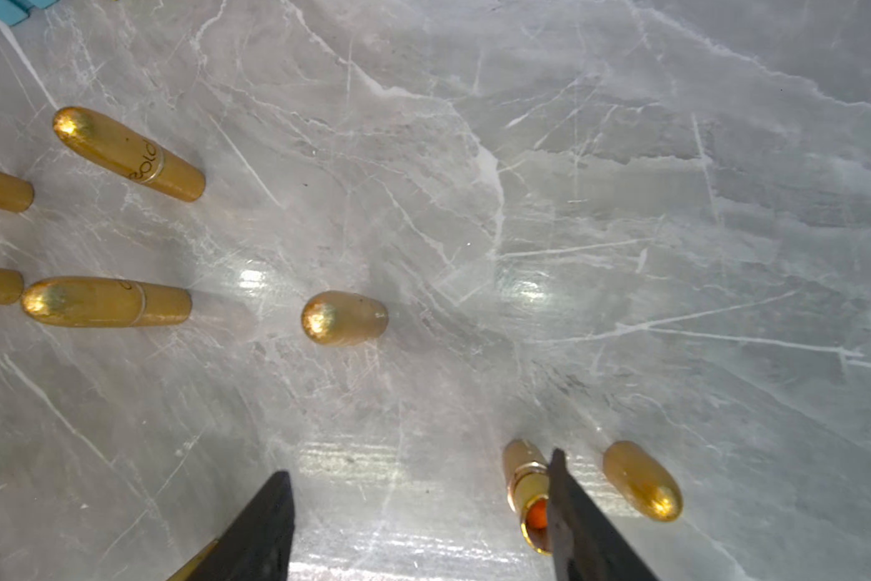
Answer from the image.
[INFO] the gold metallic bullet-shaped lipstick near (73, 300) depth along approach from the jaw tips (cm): 6.8
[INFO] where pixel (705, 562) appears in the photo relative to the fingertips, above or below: below
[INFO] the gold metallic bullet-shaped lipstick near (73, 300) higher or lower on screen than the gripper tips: higher
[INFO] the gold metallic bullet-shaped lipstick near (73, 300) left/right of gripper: left
